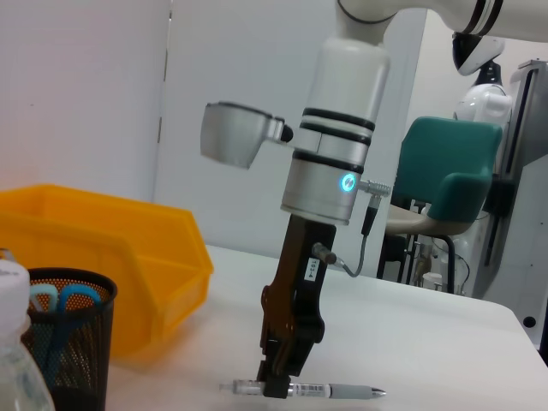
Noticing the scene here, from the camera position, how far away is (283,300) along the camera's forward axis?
0.398 m

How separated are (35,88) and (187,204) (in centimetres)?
37.8

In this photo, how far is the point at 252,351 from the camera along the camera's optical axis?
0.538 metres

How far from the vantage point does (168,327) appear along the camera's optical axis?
0.484 m

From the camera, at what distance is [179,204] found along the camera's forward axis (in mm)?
919

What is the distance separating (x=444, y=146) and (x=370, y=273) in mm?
1026

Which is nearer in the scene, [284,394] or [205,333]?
[284,394]

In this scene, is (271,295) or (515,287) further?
(515,287)

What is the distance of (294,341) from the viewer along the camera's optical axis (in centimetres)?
38.4

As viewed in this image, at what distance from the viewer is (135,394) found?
43.6 centimetres

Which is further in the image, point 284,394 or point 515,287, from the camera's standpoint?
point 515,287

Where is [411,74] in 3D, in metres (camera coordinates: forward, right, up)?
(0.801, 0.218, 0.204)

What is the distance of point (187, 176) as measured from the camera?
0.906 m

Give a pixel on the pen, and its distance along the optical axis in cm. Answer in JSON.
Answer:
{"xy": [330, 391], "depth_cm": 43.9}

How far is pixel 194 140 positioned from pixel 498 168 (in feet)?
5.093

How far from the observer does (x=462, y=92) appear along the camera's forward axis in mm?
2357

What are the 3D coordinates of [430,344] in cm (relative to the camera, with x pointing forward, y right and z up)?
(61.5, 18.9, -16.1)

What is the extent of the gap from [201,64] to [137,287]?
0.512m
